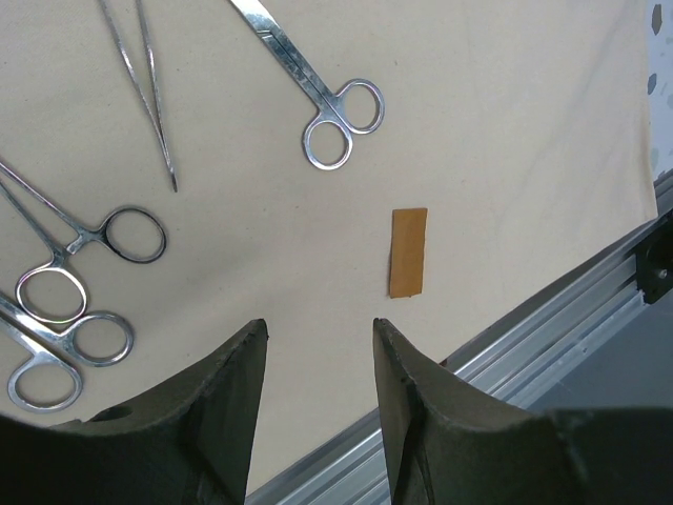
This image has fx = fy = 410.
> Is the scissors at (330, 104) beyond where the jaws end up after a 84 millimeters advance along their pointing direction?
Yes
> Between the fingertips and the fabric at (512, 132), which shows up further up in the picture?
In the picture, the fabric at (512, 132) appears further up.
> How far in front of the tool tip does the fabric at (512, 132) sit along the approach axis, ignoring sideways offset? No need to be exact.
Looks like 156 millimeters.
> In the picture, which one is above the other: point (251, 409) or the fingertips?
In the picture, the fingertips are above point (251, 409).
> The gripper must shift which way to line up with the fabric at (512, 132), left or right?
Should be right.
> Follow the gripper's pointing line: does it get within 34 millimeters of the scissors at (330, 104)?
Yes
